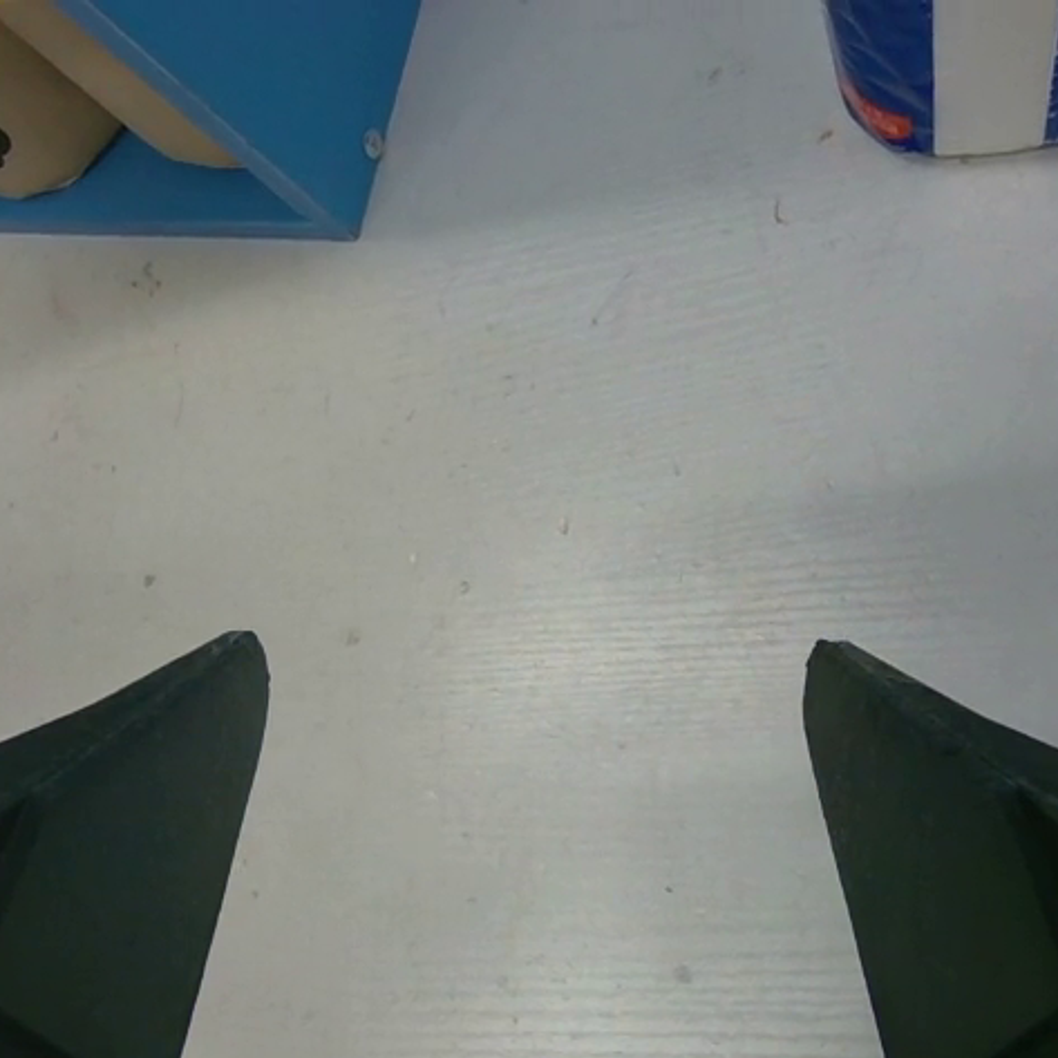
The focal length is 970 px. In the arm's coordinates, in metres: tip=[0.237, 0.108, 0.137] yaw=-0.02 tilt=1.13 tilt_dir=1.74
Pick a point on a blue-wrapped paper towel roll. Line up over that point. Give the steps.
Blue-wrapped paper towel roll: at (976, 77)
Where the gripper would land: (724, 701)
Offset right in the picture: about 0.079 m
Offset up in the picture: about 0.154 m
Picture right, in the arm's axes = (cos(yaw), sin(yaw)) = (cos(-0.02), sin(-0.02)) = (1.000, -0.020)
Picture up, in the arm's axes = (-sin(yaw), cos(yaw)) = (0.020, 1.000)
Move = offset right * picture right + offset up * picture up = 0.079 * (1.000, -0.020) + 0.154 * (0.020, 1.000) = (0.082, 0.152) m
Target = tip + move = (0.237, 0.108) + (0.082, 0.152) = (0.319, 0.260) m
Length of the move = sqrt(0.082^2 + 0.152^2) = 0.173 m
Lined up before moving (within 0.02 m)? 0.173 >= 0.02, so no
